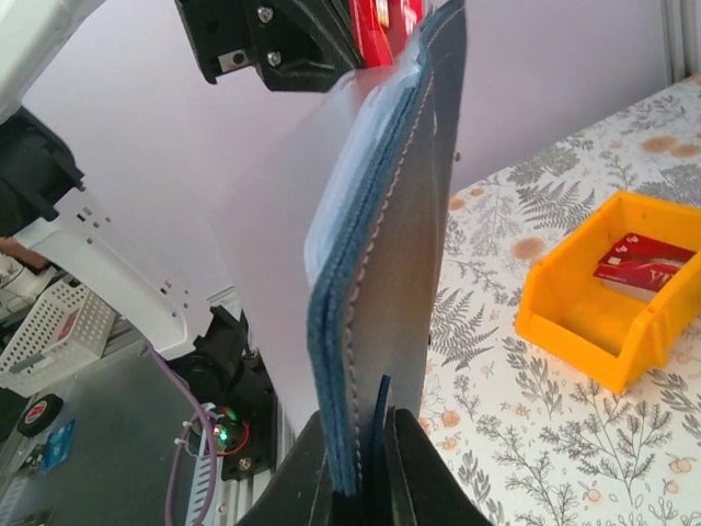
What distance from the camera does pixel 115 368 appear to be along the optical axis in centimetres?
86.6

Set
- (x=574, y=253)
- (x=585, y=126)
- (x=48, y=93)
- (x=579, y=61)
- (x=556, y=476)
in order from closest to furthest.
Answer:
(x=556, y=476)
(x=574, y=253)
(x=48, y=93)
(x=579, y=61)
(x=585, y=126)

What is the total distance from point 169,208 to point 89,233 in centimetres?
36.6

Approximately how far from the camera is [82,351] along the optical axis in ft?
3.005

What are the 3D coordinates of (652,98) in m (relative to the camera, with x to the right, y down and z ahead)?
(0.465, -0.254, 0.710)

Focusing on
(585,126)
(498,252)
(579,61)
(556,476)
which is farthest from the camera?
(585,126)

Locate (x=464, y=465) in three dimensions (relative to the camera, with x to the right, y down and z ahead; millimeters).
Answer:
(107, 188, 431)

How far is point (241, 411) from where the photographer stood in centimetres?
57.0

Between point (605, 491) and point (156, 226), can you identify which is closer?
point (605, 491)

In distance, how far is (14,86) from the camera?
33.5 cm

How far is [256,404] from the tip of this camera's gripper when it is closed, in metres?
0.517

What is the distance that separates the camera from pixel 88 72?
0.651 m

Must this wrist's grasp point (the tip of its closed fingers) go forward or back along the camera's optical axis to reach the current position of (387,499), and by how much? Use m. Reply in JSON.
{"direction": "back", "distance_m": 0.027}

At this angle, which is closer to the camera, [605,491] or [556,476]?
[605,491]

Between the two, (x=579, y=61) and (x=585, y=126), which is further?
(x=585, y=126)

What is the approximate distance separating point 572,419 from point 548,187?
1.204 feet

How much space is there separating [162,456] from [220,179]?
419mm

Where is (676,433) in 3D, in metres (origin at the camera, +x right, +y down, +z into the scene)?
(0.262, 0.137, 0.368)

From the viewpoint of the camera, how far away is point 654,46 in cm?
71.8

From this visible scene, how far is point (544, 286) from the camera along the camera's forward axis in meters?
0.465

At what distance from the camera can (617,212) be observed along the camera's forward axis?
0.481m

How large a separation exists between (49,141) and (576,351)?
1.619 ft

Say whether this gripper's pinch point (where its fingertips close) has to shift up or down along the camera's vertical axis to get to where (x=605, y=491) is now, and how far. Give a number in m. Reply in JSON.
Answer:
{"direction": "down", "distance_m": 0.145}

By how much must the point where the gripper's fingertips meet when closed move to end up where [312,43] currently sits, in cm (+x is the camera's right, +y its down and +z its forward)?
(-2.1, -13.5, 12.0)

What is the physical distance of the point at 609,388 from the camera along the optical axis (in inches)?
15.58

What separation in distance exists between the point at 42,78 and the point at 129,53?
12.8cm

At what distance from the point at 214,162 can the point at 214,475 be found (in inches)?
17.91
